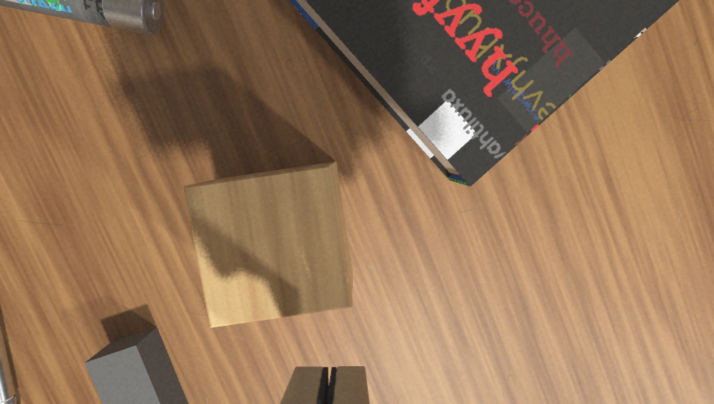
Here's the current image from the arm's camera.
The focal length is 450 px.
Is the block at (271, 244) inside 7cm of the manipulator's finger tips? True or false?
True
In 3D, how far are the fingertips from the spot at (659, 153)?
Approximately 16.3cm
Is it the spot at (699, 359) or the spot at (456, 6) that's closer to the gripper fingers?
The spot at (456, 6)
